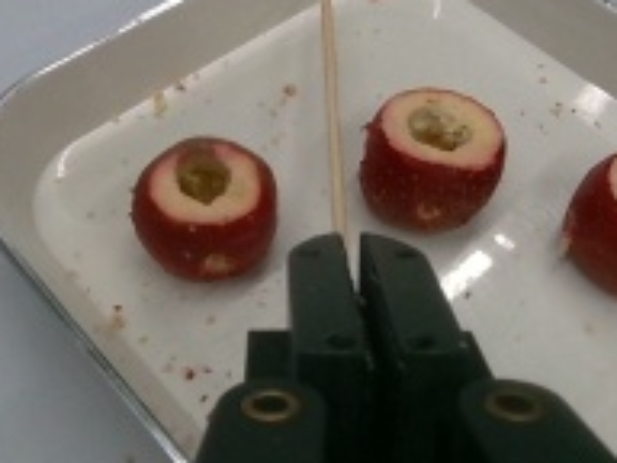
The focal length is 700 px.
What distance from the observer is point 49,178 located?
0.154 m

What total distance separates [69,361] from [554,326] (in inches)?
3.86

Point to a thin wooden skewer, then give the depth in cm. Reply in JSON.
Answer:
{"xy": [332, 110], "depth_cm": 16.9}

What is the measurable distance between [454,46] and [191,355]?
11.1 centimetres

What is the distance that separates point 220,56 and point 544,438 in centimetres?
13.9

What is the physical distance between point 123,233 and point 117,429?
0.138ft

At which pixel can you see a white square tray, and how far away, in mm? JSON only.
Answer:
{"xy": [20, 120], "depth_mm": 148}

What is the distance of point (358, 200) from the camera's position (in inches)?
6.19

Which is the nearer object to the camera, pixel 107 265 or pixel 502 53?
pixel 107 265

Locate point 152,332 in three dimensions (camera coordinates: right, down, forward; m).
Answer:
(-0.031, 0.020, 0.136)

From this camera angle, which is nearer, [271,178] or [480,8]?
[271,178]

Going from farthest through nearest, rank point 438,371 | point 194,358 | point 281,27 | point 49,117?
point 281,27
point 49,117
point 194,358
point 438,371

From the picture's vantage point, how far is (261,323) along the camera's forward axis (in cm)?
13.9

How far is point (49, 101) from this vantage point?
0.501 ft

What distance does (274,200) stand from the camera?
0.139 m

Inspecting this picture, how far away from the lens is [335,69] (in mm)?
181

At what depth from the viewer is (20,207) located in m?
0.145

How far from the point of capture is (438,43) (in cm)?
19.0

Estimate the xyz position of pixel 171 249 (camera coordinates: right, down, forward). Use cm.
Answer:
(-2.6, 0.3, 13.2)
